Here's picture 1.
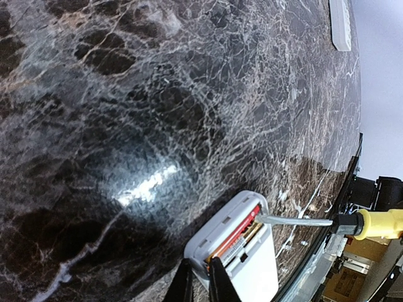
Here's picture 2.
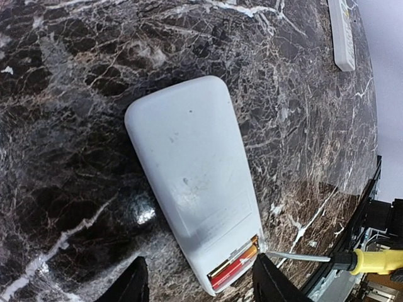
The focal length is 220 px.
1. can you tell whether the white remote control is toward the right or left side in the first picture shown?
Right
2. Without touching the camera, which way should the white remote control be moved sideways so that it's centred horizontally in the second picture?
Left
